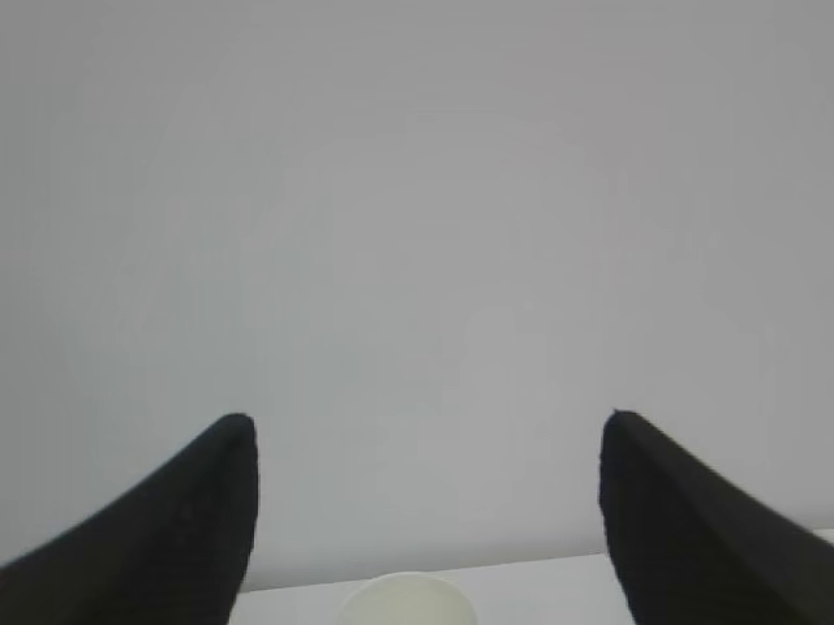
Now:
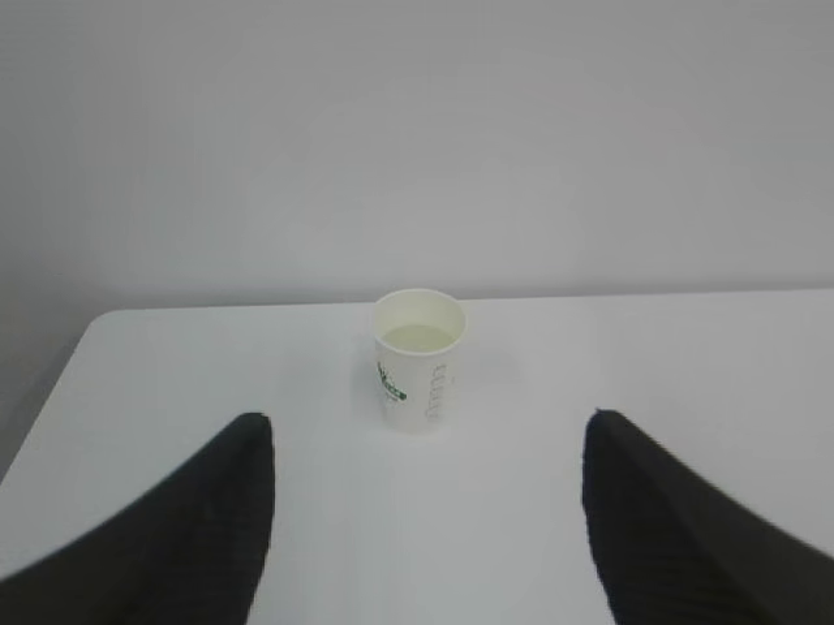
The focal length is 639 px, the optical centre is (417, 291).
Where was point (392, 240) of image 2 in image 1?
[371, 493]
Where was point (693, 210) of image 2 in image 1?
[756, 431]
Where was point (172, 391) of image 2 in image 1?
out of view
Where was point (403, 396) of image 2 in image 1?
out of view
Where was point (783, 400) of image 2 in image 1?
out of view
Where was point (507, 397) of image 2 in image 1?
out of view
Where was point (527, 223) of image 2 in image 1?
[546, 459]
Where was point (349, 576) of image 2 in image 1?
out of view
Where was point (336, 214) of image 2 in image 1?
[295, 462]
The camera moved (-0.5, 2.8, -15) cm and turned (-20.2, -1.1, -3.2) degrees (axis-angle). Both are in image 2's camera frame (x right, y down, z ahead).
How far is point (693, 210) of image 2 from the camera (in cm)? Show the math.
Match in image 1: (756, 431)
Lens distortion: small
Without the rotation = (756, 431) rotated by (20.2, 1.1, 3.2) degrees = (763, 222)
Parallax in x = 763 - 693 = 70 px
Pixels from centre = 763 - 417 = 346 px
Depth = (focal length × move right - pixels from centre × move ahead) / parallax = (639 × (-0.5) - 346 × (-15)) / 70 = (-319.5 - (-5190)) / 70 = 4870.5 / 70 = 69.6 cm
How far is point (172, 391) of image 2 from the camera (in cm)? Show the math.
Match in image 1: out of view, so can't triangulate
Depth ≈ 62.6 cm
